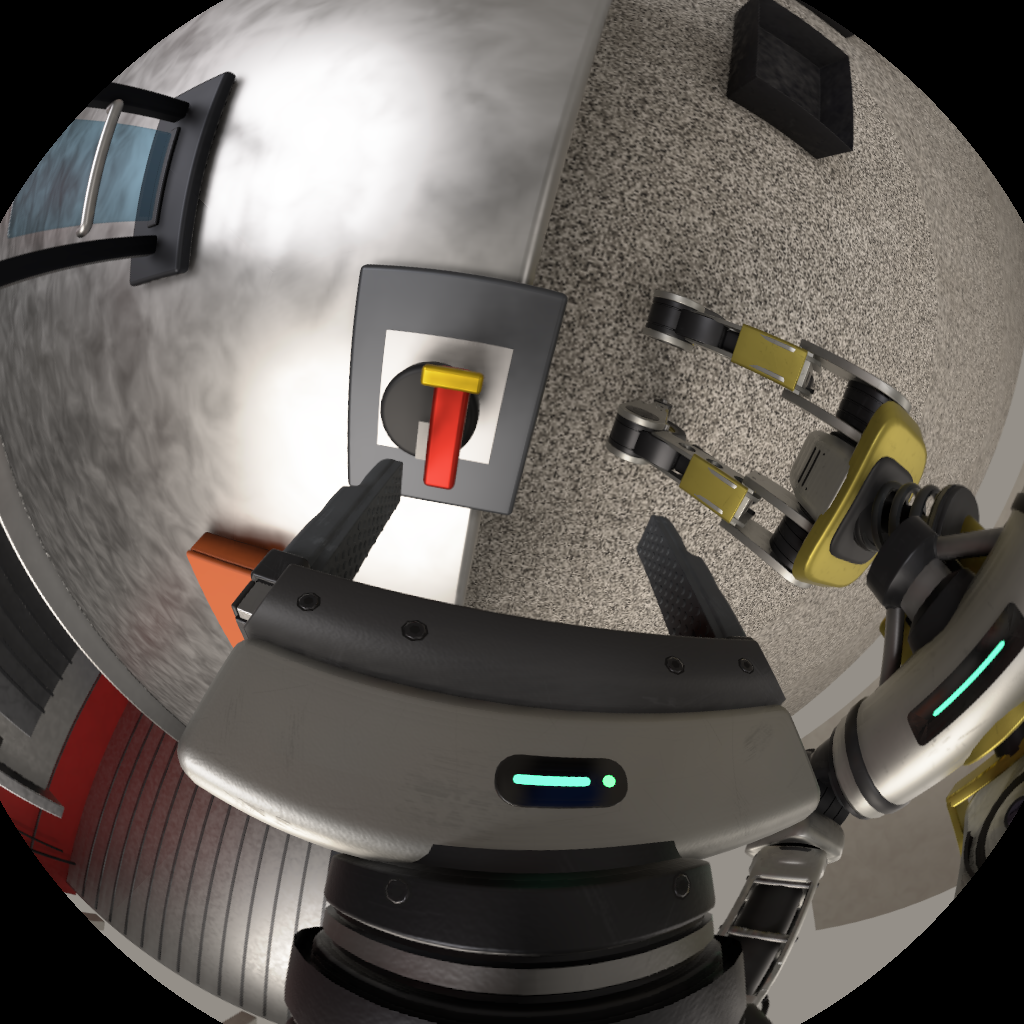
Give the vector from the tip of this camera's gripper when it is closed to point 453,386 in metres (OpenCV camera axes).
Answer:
(-0.030, -0.049, -0.015)

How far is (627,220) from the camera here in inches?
28.98

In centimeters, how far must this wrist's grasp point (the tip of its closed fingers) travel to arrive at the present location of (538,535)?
120.5

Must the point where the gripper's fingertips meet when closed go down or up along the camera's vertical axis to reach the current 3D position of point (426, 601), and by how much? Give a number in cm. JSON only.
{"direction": "down", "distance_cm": 1.9}

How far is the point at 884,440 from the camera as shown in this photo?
25.1 centimetres

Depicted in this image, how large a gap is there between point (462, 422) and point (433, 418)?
0.52 inches

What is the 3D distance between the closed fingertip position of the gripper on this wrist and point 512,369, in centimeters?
8.7

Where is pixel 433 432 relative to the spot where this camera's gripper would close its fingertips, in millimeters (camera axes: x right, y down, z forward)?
(-42, -34, 2)

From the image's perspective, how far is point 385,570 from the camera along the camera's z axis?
11.58 inches

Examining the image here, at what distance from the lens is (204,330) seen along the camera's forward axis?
0.559 ft

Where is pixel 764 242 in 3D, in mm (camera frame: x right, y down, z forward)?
(824, -879, 704)

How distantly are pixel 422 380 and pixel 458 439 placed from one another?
33 mm

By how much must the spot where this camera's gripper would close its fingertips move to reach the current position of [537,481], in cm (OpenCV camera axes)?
(8.2, -10.3, 106.8)

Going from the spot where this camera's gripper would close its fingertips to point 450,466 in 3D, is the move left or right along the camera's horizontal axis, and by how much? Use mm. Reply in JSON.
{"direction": "left", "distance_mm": 36}

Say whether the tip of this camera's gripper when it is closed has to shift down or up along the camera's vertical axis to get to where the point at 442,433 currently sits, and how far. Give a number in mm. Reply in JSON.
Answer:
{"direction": "up", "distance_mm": 33}

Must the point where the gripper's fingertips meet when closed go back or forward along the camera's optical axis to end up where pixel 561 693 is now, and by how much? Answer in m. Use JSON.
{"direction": "back", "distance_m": 0.100}

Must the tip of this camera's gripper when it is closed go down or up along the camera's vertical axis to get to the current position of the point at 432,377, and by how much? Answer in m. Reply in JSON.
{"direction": "up", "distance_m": 0.053}

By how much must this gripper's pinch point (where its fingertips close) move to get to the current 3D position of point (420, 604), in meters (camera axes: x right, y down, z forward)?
(-0.024, 0.019, -0.090)

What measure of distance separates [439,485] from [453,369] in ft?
0.191

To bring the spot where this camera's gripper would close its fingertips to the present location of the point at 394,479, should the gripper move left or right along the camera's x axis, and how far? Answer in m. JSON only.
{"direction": "left", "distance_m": 0.053}
